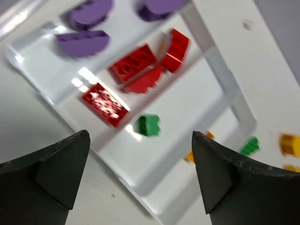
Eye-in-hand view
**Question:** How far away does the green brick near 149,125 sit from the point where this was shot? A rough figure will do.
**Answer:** 273 mm.

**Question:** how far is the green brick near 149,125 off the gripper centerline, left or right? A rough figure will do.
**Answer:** 9 mm to the right.

